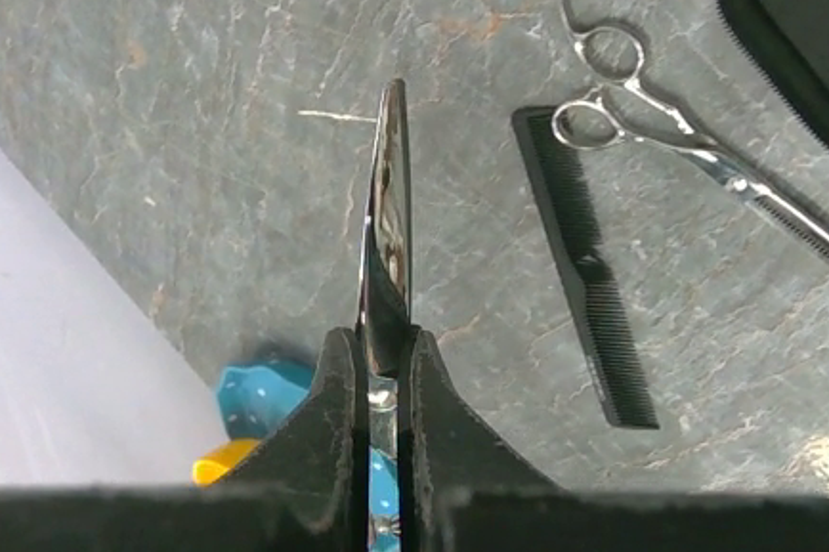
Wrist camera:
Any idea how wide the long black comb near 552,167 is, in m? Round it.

I'd say 0.02 metres.

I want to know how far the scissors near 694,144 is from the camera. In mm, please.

Looks like 290 millimetres.

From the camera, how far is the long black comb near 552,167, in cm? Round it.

Around 33 centimetres.

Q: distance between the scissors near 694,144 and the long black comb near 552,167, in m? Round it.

Somewhere around 0.06 metres.

